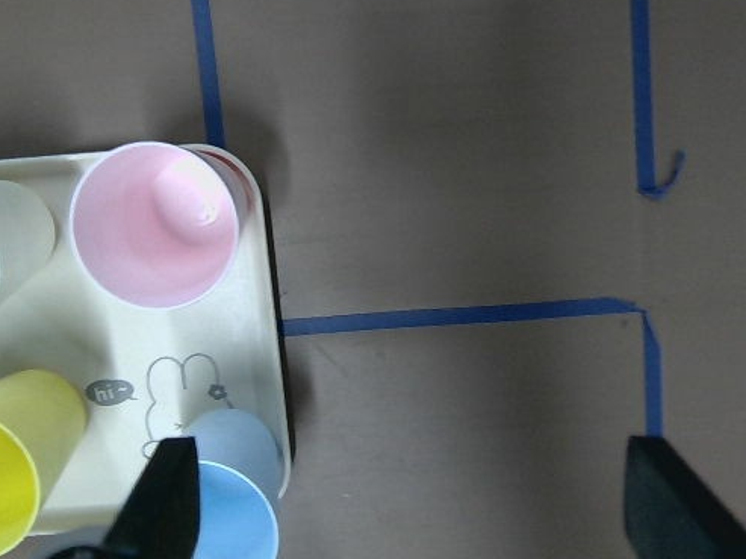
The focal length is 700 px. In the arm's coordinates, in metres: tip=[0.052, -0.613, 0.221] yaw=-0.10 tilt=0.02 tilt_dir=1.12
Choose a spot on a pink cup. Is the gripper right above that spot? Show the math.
Pink cup: at (153, 211)
Where the gripper would land: (386, 264)
Gap right in the picture ~ -0.126 m
Gap up in the picture ~ 0.033 m
Picture right, in the arm's axes = (cos(yaw), sin(yaw)) = (cos(-0.10), sin(-0.10)) = (0.995, -0.100)
Picture up, in the arm's axes = (-sin(yaw), cos(yaw)) = (0.100, 0.995)
Move = gap right * picture right + gap up * picture up = -0.126 * (0.995, -0.100) + 0.033 * (0.100, 0.995) = (-0.122, 0.045) m
Target = tip + move = (0.052, -0.613) + (-0.122, 0.045) = (-0.070, -0.568) m
Distance to move = sqrt((-0.122)**2 + 0.045**2) = 0.130 m
Lined up (within 0.02 m)? 0.130 >= 0.02, so no
